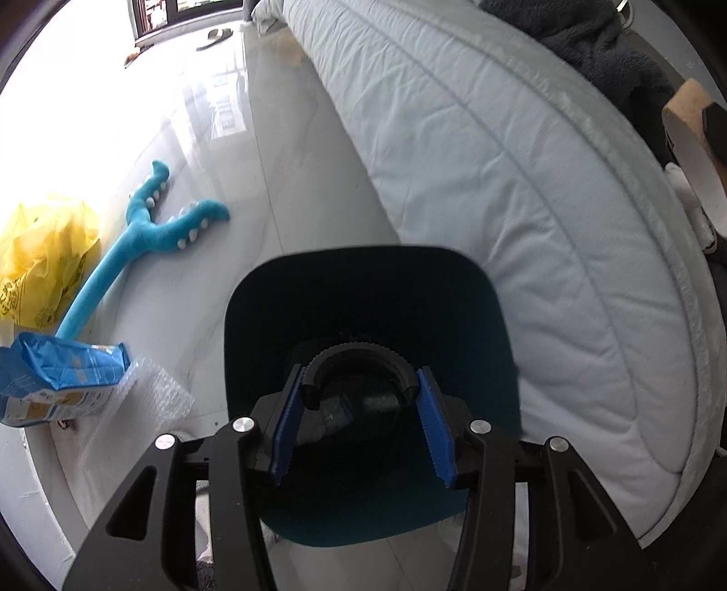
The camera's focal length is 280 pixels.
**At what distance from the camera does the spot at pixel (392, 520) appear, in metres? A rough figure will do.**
0.17 m.

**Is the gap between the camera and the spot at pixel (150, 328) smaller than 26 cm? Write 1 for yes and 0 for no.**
0

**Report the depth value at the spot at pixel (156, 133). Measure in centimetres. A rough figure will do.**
It's roughly 53 cm from the lens.

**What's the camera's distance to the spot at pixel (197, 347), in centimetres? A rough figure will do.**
Roughly 42 cm.

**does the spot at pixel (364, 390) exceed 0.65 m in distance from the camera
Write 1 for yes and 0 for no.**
0

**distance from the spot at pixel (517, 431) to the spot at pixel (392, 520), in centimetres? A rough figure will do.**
Looks like 13 cm.

